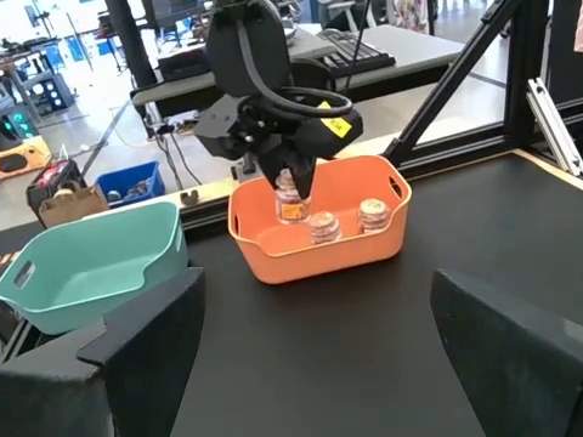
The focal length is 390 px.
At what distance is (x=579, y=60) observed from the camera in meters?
2.124

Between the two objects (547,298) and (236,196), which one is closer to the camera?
(547,298)

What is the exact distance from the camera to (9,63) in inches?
152.43

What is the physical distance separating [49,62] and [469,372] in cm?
533.5

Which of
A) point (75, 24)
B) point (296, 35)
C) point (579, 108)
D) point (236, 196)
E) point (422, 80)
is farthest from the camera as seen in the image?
point (75, 24)

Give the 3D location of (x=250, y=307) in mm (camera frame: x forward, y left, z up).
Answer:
(440, 46, -100)

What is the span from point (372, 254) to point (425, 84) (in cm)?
64.4

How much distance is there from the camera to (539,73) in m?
0.567

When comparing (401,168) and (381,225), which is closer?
(381,225)

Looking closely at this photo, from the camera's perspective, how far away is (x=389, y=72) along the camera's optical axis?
2.937 ft

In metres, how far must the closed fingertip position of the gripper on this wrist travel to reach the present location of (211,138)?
0.270

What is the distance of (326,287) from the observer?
445mm

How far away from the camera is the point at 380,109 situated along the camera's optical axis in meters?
3.057

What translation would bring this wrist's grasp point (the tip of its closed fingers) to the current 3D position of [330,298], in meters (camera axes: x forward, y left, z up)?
(0.319, -0.034, -0.066)

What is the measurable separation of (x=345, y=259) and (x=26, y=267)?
1.297 ft

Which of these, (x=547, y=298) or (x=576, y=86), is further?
(x=576, y=86)

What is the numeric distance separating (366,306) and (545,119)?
0.396 meters

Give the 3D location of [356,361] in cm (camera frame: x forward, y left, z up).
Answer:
(35.6, -5.9, -12.9)

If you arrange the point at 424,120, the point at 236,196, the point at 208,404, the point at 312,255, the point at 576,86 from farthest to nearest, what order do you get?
the point at 576,86
the point at 424,120
the point at 236,196
the point at 312,255
the point at 208,404

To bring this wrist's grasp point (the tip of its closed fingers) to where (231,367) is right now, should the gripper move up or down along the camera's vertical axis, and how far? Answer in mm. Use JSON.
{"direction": "down", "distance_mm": 124}

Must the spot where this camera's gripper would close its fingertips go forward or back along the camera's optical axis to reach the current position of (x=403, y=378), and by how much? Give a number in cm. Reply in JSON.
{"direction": "forward", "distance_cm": 22.3}

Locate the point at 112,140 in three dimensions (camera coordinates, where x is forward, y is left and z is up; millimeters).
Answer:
(3699, 1700, 742)

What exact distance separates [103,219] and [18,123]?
4.004 m

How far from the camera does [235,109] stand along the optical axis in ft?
1.170

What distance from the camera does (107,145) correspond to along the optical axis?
3.623m

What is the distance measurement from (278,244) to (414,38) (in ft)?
2.840

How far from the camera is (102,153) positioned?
346.3 cm
